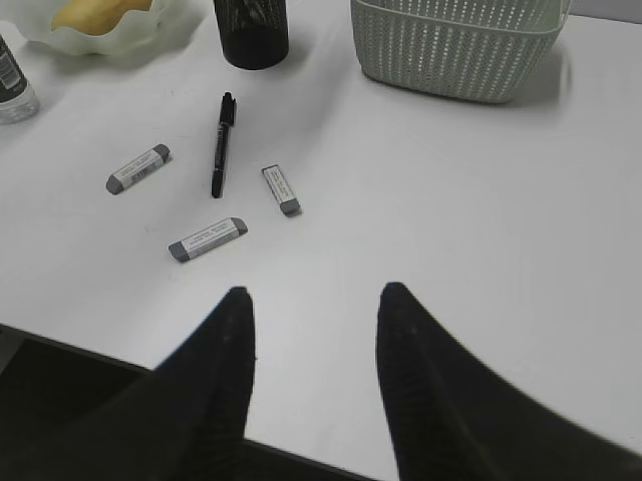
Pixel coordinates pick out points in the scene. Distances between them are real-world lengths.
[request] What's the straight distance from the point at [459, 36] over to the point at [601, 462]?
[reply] roughly 43.8 centimeters
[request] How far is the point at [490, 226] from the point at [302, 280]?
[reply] approx 16.0 centimeters
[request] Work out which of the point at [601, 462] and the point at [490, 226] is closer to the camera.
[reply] The nearer one is the point at [601, 462].
